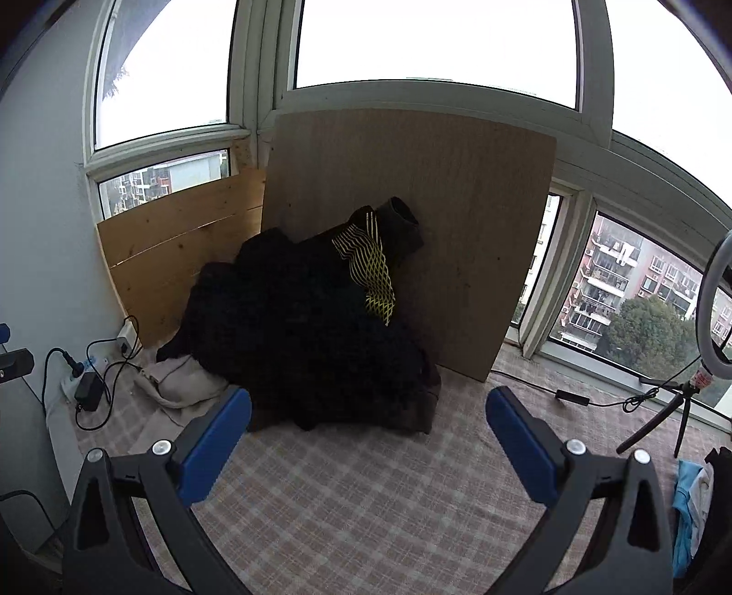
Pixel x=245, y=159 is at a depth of fifty-eight centimetres.
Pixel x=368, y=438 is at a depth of thirty-six centimetres.
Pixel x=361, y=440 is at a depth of thirty-five centimetres.
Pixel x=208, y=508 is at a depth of twenty-four centimetres.
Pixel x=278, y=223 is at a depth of fifty-seven centimetres.
